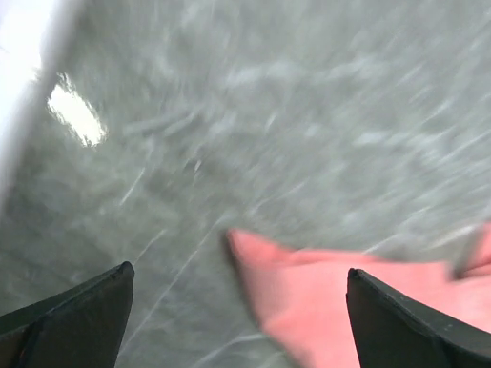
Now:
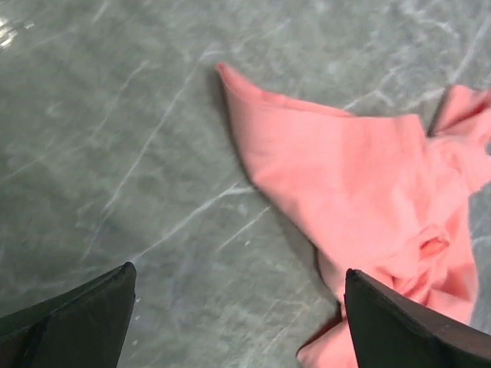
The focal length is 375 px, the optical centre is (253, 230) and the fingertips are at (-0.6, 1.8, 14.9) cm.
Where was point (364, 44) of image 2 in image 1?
[384, 193]
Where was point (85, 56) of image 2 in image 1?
[109, 232]
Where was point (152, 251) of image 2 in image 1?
out of view
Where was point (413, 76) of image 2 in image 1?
[442, 215]
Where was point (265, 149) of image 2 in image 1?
[276, 300]
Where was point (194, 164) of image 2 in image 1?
[205, 315]
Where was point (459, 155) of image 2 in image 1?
out of view
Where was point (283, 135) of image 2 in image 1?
[294, 288]
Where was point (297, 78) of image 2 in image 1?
[313, 230]
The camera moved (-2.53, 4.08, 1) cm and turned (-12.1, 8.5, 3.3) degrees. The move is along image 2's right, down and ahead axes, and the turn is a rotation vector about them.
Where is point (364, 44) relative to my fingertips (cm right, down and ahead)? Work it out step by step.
In image 1: (384, 193)
Lens distortion: small
Corrected for the turn = (384, 193) rotated by (12.1, -8.5, -3.3) degrees = (324, 107)
Shift in y = 107 - 44 = 63 px
Pixels from centre = 107 - 230 = -123 px
Depth = (focal length * move down - pixels from centre * move ahead) / shift = (375 * 4.08 - (-123) * 1) / 63 = (1530 - (-123)) / 63 = 1653 / 63 = 26.2 cm
Right of the camera ≈ 7.9 cm
Down from the camera ≈ -13.2 cm
Offset = (right, down, depth) - fingertips = (7.9, -13.2, 26.2) - (-0.6, 1.8, 14.9) = (8.5, -15.0, 11.3) cm
If I closed now, would that point be between the fingertips? no
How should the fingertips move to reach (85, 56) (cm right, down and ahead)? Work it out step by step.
In image 1: (109, 232)
Lens distortion: small
Corrected for the turn = (109, 232) rotated by (12.1, -8.5, -3.3) degrees = (35, 160)
Shift in y = 160 - 56 = 104 px
Pixels from centre = 160 - 230 = -70 px
Depth = (focal length * move down - pixels from centre * move ahead) / shift = (375 * 4.08 - (-70) * 1) / 104 = (1530 - (-70)) / 104 = 1600 / 104 = 15.4 cm
Right of the camera = (x - centre x) * depth / focal length = (85 - 253) * 15.4 / 375 = -6.9 cm
Down from the camera = (y - centre y) * depth / focal length = (56 - 230) * 15.4 / 375 = -7.1 cm
Offset = (right, down, depth) - fingertips = (-6.9, -7.1, 15.4) - (-0.6, 1.8, 14.9) = (-6.3, -8.9, 0.5) cm
If I closed now, would that point be between the fingertips? no
